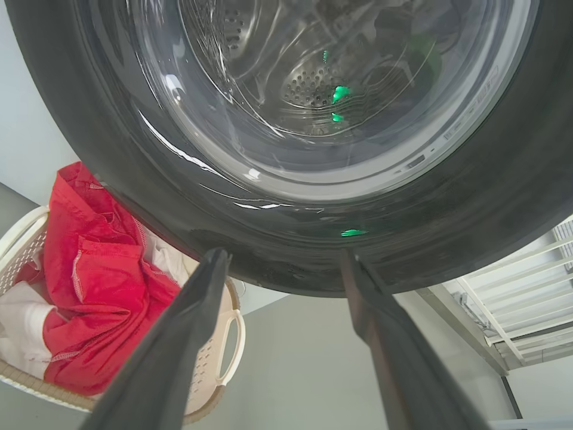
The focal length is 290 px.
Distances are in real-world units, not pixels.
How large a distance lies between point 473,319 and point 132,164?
7.544 ft

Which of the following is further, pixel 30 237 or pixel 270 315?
pixel 270 315

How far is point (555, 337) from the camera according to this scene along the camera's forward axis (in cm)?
189.1

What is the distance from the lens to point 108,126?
29.9cm

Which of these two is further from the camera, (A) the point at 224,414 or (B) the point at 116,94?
(A) the point at 224,414

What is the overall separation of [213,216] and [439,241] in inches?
9.46

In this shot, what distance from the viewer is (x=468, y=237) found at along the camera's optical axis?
26.4cm

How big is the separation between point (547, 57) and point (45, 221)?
518mm

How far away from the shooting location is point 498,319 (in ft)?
6.219

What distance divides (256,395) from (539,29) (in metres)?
0.688

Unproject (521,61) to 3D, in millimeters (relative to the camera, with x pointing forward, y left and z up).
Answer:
(234, -193, 126)

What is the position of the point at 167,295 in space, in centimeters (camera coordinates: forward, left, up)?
(43.7, 18.2, -12.4)

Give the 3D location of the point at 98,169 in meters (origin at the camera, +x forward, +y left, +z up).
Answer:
(0.305, 0.198, 0.048)

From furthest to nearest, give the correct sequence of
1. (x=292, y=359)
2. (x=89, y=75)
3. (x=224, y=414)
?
(x=292, y=359)
(x=224, y=414)
(x=89, y=75)

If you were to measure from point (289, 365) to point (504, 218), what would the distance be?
24.15 inches

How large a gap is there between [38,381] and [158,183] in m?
0.219

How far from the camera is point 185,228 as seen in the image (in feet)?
1.069

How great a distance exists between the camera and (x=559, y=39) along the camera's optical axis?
0.708 ft

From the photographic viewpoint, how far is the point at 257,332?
2.231 feet

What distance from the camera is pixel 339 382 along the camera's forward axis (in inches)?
31.98

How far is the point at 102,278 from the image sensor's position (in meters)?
0.384

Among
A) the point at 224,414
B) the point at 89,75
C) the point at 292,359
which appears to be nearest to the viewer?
the point at 89,75
